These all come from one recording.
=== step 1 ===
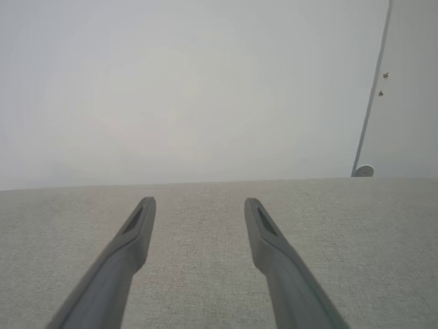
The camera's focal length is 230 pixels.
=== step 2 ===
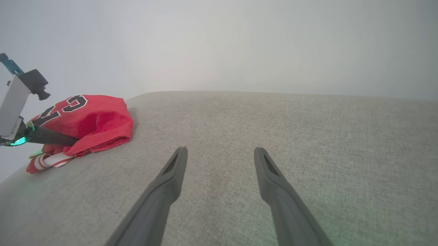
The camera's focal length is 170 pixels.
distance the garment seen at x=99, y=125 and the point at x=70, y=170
Approx. 0.080 meters
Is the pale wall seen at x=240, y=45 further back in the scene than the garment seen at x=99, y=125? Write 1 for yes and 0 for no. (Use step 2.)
1
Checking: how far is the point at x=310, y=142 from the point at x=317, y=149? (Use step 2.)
Approx. 0.012 meters
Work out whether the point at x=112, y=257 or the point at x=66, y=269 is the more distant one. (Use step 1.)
The point at x=66, y=269
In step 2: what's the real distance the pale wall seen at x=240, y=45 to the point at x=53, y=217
Approx. 0.464 meters
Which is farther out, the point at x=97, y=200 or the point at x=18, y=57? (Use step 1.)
The point at x=18, y=57
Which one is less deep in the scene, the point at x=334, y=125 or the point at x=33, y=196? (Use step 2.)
The point at x=334, y=125
